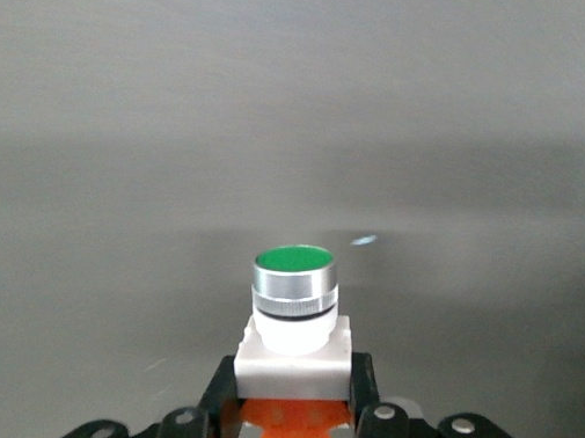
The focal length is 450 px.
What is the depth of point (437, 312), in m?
0.217
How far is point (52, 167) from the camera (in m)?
0.205
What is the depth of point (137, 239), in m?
0.215
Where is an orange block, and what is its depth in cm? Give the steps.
Location: (290, 422)
Opposite edges: (248, 422), (341, 424)
Size in the image = √((341 − 248)² + (424 − 422)²) = 93 px
Real size ≈ 3.0 cm
Depth = focal length × real size / size in the image = 450 × 3.0 / 93 = 14.5 cm
